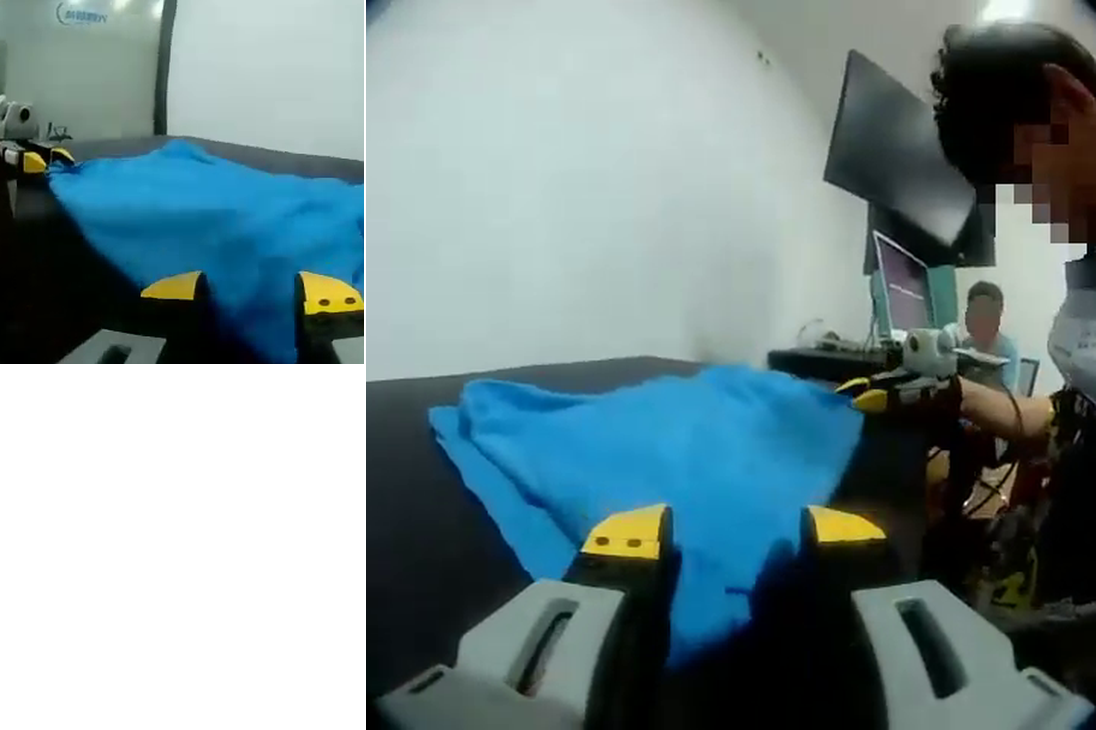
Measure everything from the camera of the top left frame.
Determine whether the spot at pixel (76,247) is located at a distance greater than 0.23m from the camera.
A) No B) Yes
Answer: A
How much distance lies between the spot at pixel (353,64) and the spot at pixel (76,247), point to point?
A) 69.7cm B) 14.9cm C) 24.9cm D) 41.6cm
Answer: A
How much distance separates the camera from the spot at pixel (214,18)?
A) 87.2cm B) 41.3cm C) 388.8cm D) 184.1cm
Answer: A
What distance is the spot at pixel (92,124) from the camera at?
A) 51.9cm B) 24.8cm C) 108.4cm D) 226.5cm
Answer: C
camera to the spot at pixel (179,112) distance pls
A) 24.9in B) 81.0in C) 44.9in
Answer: C
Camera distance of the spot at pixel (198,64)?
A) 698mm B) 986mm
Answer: B
